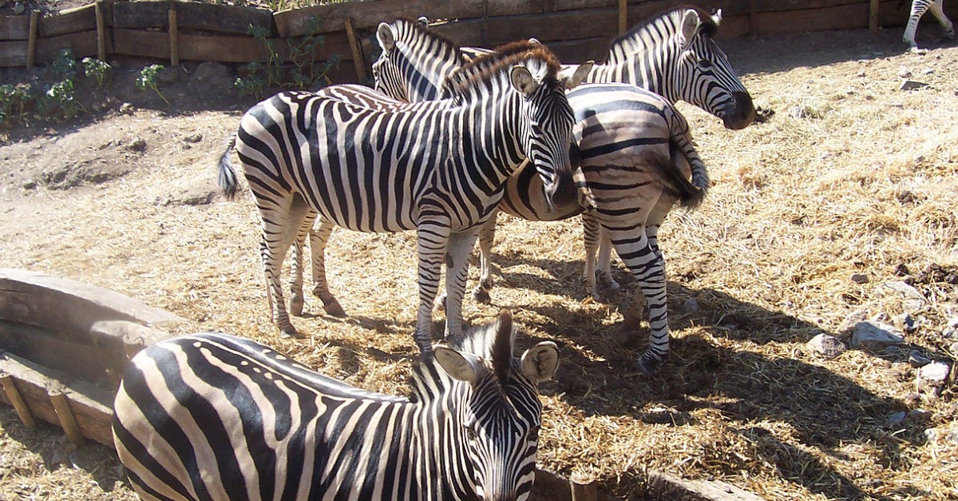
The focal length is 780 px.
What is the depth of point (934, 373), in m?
5.07
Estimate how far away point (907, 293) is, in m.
5.82
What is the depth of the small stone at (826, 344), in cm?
548.4
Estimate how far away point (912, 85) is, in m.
9.16
